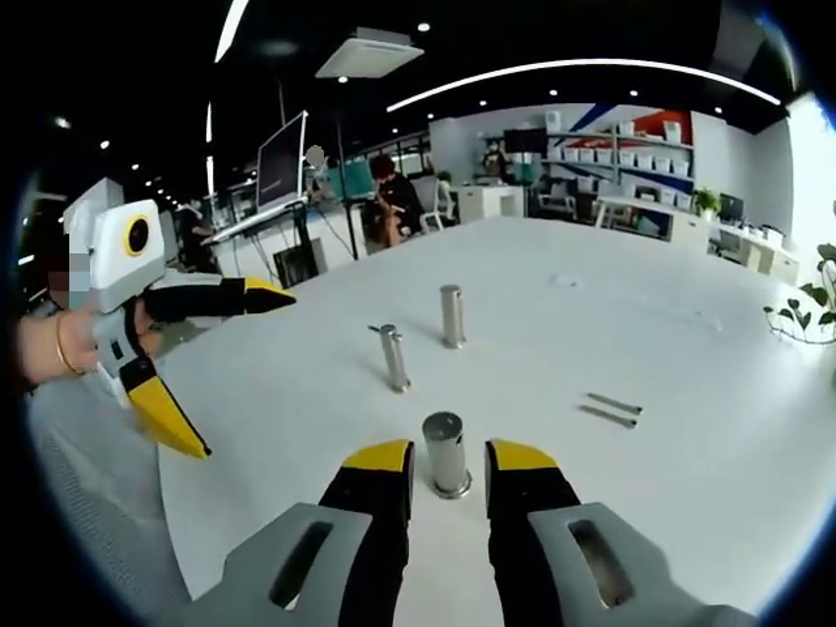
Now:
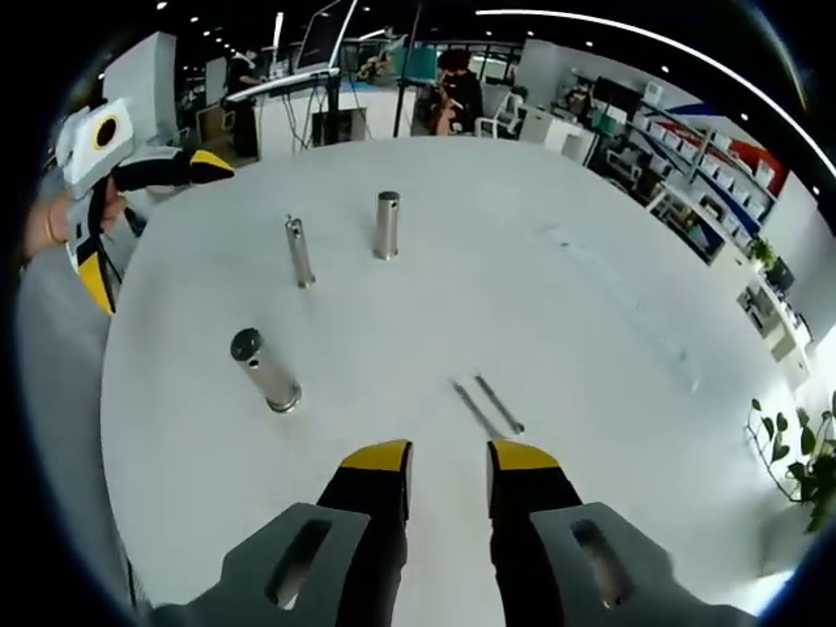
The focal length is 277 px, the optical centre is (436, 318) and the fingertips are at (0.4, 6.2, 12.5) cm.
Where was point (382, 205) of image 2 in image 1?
[446, 298]
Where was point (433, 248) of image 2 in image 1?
[488, 326]
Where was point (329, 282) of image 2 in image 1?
[425, 379]
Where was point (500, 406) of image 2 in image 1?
[618, 404]
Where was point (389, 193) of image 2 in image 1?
[450, 286]
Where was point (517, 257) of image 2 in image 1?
[551, 307]
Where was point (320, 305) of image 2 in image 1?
[429, 399]
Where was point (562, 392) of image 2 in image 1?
[646, 376]
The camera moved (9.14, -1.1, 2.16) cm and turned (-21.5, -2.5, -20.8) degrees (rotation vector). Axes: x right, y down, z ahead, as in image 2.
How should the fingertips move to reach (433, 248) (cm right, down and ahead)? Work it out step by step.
Same point in image 1: (488, 326)
Lens distortion: small
Corrected for the turn = (488, 326) rotated by (21.5, 2.5, 20.8) degrees = (516, 242)
Shift in x = 516 - 433 = 83 px
Pixels from centre = 516 - 436 = 80 px
Depth = (focal length * move right - pixels from centre * move ahead) / shift = (277 * 9.14 - 80 * 2.16) / 83 = (2531.78 - 172.8) / 83 = 2358.98 / 83 = 28.4 cm
Right of the camera: about -0.4 cm
Down from the camera: about -7.3 cm
From the fingertips = (right, down, depth) - fingertips = (-0.4, -7.3, 28.4) - (0.4, 6.2, 12.5) = (-0.8, -13.5, 15.9) cm
If I closed now, would that point be between the fingertips? no
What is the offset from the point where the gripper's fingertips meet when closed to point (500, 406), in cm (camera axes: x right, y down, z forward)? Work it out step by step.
Same point in image 1: (618, 404)
Lens distortion: too large to triangulate
Depth by eye: about 18.0 cm
Right of the camera: about 4.4 cm
Down from the camera: about 6.1 cm
From the fingertips = (right, down, depth) - fingertips = (4.4, 6.1, 18.0) - (0.4, 6.2, 12.5) = (4.0, -0.1, 5.5) cm
If I closed now, would that point be between the fingertips? no
